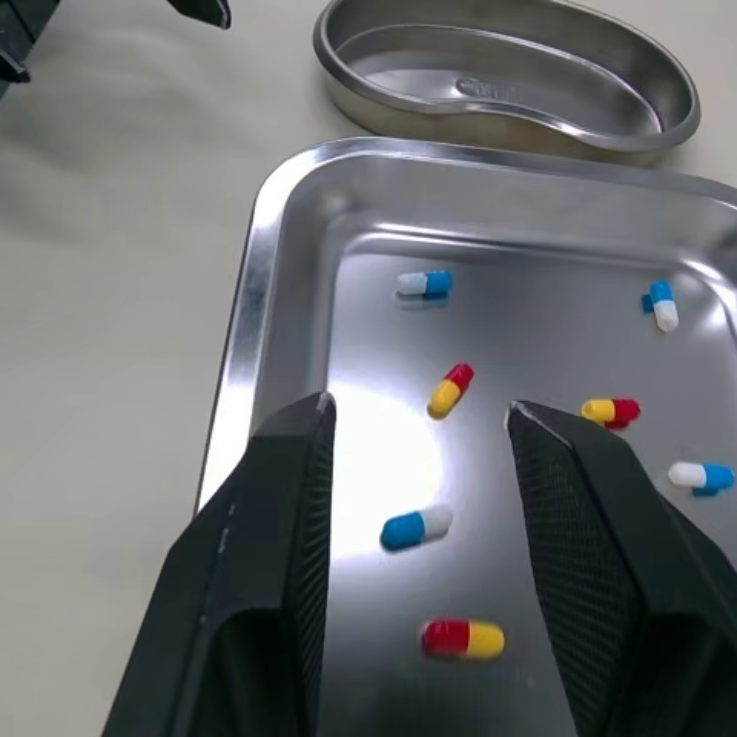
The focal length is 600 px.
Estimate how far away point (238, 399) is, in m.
0.16
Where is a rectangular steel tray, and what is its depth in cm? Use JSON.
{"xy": [551, 244], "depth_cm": 23.7}
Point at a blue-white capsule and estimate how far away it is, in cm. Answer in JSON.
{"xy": [423, 283], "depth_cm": 22.5}
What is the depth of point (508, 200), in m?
0.23
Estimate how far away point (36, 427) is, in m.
0.18
